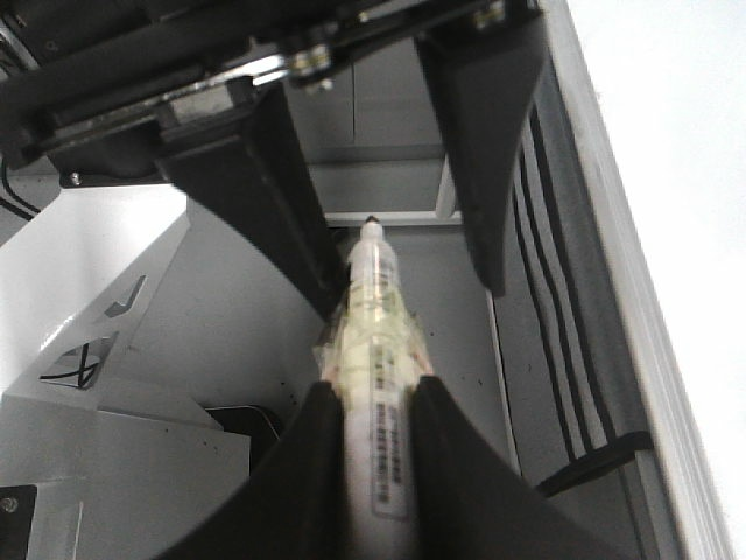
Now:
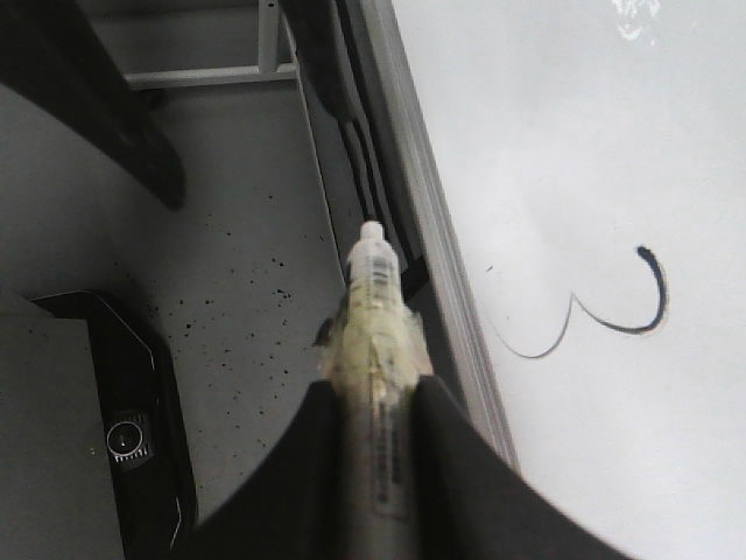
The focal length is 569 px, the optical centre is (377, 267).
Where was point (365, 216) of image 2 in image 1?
[552, 375]
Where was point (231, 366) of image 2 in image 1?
hidden
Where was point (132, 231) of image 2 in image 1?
[301, 354]
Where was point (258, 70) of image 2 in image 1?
[435, 215]
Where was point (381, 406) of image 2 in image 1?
moved
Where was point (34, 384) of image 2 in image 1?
[198, 497]
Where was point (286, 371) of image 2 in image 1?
hidden
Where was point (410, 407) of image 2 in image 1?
on the gripper
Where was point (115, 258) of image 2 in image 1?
[283, 378]
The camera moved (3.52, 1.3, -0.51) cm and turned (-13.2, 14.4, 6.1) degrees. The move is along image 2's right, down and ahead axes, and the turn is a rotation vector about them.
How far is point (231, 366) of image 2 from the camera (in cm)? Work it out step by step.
In image 1: hidden, so can't triangulate
Depth by eye ≈ 104.4 cm
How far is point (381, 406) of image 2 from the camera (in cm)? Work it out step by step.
In image 1: it moved, so can't triangulate
Depth by eye ≈ 10.5 cm
